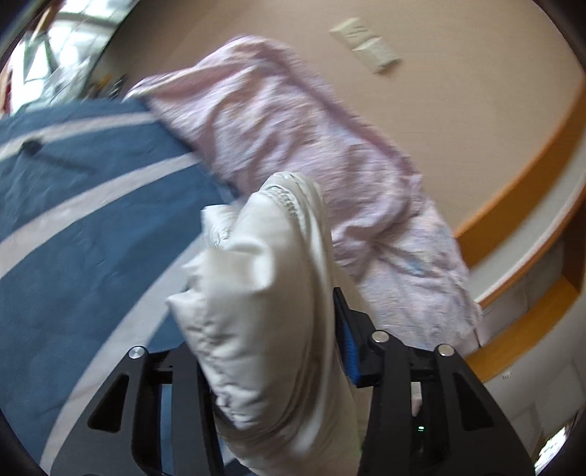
Query: The pink floral duvet located at x=293, y=139 and the spot at x=396, y=182: distance? Use a full sentence. Not visible? Then just say None.
Result: The vector from the pink floral duvet located at x=293, y=139 to the spot at x=396, y=182 has a length of 24.4 cm.
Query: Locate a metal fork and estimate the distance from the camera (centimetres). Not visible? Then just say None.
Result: None
Query: Camera-to-spot at x=111, y=153 range? Use a full sentence.
Result: Along the camera's viewing axis, the spot at x=111, y=153 is 22.5 cm out.
Query: If I'm looking through this camera, how far away is the spot at x=312, y=122? Use a full sentence.
Result: By my estimate, the spot at x=312, y=122 is 41.1 cm from the camera.
